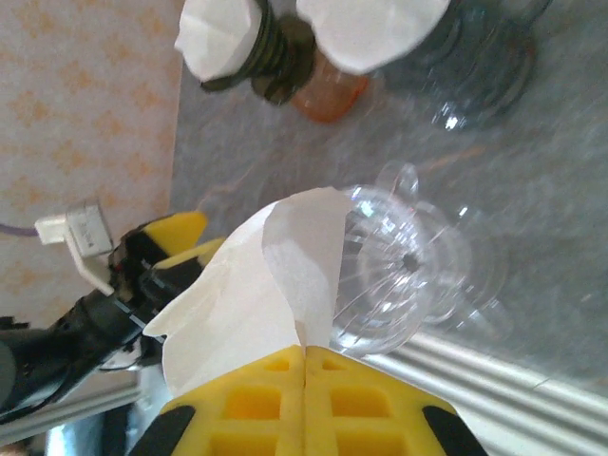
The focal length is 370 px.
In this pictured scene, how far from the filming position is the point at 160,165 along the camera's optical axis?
78.5 cm

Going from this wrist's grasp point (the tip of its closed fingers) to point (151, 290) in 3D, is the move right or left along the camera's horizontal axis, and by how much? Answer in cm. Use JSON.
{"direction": "left", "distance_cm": 12.0}

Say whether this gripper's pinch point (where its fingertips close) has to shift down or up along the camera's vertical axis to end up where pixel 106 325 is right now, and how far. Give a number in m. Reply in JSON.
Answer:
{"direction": "down", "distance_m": 0.049}

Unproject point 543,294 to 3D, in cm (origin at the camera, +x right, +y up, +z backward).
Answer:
(20.2, -6.0, -31.5)

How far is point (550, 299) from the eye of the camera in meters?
0.312

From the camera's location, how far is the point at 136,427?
2.558ft

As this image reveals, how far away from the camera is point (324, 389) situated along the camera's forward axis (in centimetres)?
6.9

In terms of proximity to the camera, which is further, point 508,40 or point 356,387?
point 508,40

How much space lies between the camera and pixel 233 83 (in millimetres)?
351

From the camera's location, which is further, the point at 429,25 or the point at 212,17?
the point at 212,17

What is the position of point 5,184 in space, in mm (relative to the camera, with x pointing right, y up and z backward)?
(-490, 65, -596)

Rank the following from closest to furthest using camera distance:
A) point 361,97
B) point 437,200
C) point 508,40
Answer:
point 508,40 → point 437,200 → point 361,97

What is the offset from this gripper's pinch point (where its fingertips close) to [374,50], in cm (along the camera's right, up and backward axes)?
(3.9, 13.8, -12.5)

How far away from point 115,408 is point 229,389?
0.896 m

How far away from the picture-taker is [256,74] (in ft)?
1.175

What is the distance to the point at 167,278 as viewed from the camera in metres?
0.282

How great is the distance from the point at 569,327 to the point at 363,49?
0.900ft

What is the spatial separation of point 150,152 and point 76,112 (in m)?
0.149

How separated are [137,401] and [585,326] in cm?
80.7

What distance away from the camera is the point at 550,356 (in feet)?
1.018

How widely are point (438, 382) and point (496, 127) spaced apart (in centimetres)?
25.4

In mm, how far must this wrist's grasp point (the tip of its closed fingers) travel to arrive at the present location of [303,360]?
14

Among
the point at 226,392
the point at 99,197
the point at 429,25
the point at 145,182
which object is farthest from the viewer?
the point at 145,182

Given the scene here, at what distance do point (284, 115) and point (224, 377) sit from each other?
487mm

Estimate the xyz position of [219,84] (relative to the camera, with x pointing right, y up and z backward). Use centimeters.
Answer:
(-8.3, 13.4, -35.1)

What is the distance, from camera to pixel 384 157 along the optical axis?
16.47 inches

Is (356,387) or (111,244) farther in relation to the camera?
(111,244)
